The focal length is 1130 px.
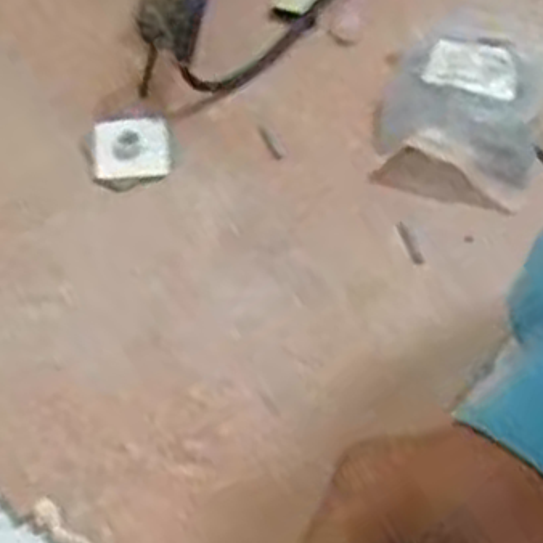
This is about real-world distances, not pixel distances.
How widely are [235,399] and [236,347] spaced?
0.082 ft

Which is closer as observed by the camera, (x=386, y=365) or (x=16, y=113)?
(x=386, y=365)

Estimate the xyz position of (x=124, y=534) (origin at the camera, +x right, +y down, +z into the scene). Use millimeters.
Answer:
(-65, 115, 509)

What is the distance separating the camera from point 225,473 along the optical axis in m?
0.530

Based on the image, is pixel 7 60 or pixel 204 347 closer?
pixel 204 347

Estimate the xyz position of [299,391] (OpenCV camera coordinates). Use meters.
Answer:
(0.013, 0.057, 0.552)

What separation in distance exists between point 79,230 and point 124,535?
0.530 feet

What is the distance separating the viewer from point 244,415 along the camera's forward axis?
0.542m

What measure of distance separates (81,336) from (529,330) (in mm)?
238

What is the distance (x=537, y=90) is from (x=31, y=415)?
0.309 meters

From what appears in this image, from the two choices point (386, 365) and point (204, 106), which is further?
point (204, 106)

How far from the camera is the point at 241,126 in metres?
0.618

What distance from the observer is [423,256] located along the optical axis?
0.584m

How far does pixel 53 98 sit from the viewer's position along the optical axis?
0.640 metres

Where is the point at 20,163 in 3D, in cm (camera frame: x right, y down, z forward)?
(-13.7, -5.9, 60.9)

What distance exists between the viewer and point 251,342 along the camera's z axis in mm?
560

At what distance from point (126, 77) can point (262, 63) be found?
0.082m

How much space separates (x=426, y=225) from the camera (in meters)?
0.590

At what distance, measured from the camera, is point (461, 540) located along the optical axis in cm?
36.1

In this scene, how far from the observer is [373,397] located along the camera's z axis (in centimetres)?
55.4

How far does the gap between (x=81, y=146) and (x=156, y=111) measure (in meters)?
0.047
